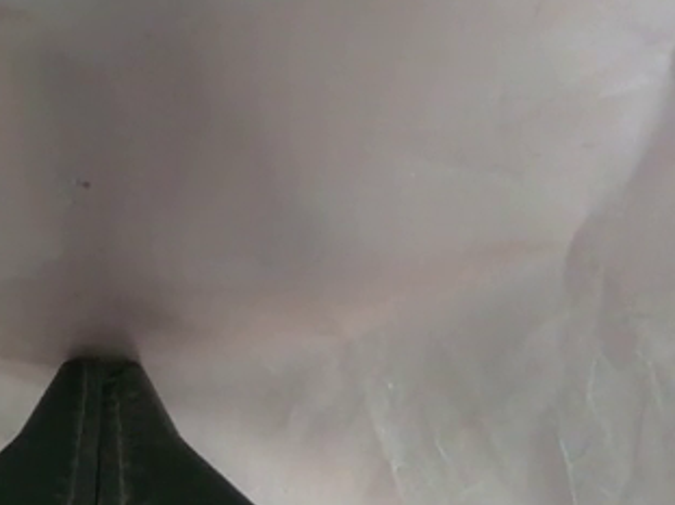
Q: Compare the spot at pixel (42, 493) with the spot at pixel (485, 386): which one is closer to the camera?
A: spot at pixel (42, 493)
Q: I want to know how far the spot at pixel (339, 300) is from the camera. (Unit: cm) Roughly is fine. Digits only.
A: 14
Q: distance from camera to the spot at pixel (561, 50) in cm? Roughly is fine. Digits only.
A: 13
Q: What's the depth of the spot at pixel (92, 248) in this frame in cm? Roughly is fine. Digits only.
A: 13
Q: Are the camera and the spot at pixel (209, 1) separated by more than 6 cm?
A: yes
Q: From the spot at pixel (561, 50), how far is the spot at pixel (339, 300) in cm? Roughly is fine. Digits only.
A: 4
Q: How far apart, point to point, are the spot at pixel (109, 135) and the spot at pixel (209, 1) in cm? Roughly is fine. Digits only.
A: 2
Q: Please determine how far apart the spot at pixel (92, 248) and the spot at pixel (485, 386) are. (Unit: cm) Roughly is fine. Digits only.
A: 6
